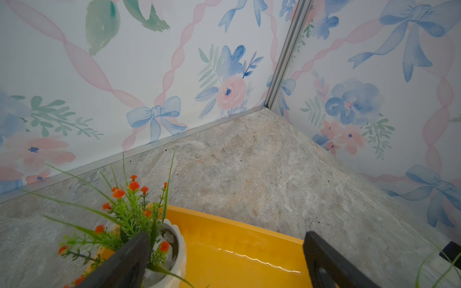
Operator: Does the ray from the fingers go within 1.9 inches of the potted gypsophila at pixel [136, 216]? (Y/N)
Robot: N
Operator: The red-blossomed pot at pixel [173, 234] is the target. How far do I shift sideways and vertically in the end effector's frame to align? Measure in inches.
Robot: 3.0 inches to the left / 4.8 inches down
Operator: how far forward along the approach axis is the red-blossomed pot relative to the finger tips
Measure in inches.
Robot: About 3.6 inches
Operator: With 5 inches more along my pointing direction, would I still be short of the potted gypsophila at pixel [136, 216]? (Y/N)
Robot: N
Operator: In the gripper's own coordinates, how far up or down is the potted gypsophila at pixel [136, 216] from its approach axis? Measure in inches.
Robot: 2.5 inches down
